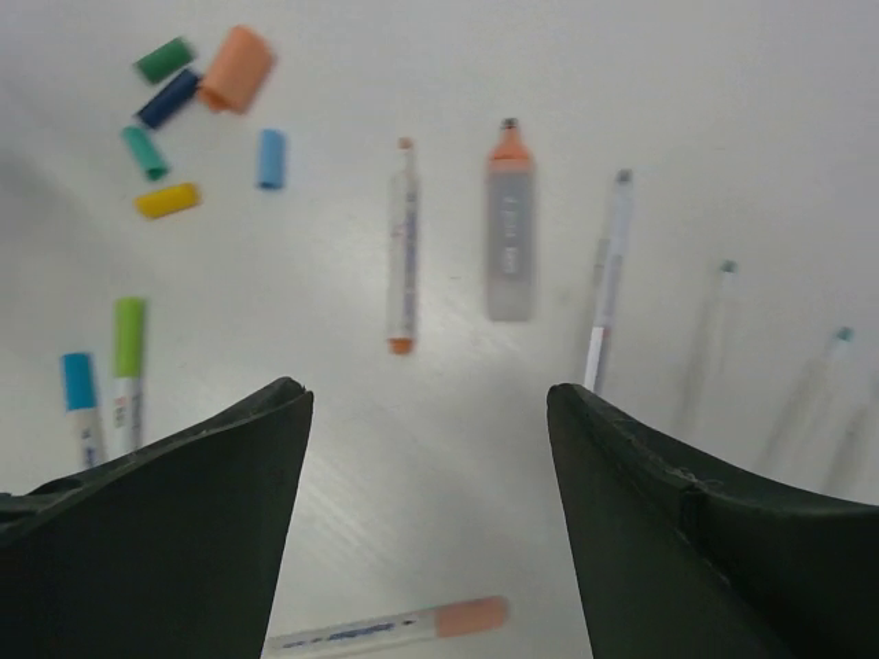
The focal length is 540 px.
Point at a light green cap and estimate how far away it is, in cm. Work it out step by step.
Pixel: (129, 308)
Endpoints: (129, 377), (130, 298)
Size in pixels = sqrt((130 - 129)^2 + (377 - 298)^2) = 79 px
Actual size ≈ 4.1 cm
Depth = focal length * actual size / size in pixels = 540 * 4.1 / 79 = 28.0 cm
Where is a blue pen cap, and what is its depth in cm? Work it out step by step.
Pixel: (74, 363)
Endpoints: (75, 354), (82, 408)
Size in pixels = sqrt((82 - 75)^2 + (408 - 354)^2) = 54 px
Actual size ≈ 2.9 cm
Depth = focal length * actual size / size in pixels = 540 * 2.9 / 54 = 29.0 cm
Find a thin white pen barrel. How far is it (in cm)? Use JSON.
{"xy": [361, 637], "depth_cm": 25.6}
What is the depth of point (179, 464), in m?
0.084
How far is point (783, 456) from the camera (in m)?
0.244
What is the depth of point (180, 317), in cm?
28.5
